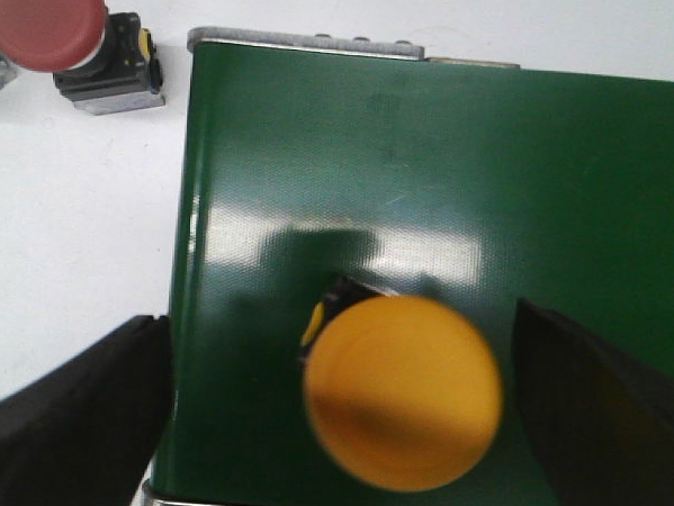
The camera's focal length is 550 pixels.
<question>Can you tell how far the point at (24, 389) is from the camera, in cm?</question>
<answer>8.1cm</answer>
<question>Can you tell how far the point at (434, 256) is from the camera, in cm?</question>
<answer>18.4cm</answer>
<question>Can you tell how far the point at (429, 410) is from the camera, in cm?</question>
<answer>12.0cm</answer>
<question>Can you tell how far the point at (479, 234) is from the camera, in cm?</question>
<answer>18.4cm</answer>
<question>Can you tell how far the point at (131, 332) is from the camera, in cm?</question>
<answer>10.0cm</answer>
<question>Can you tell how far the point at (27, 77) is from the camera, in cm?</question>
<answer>25.1cm</answer>
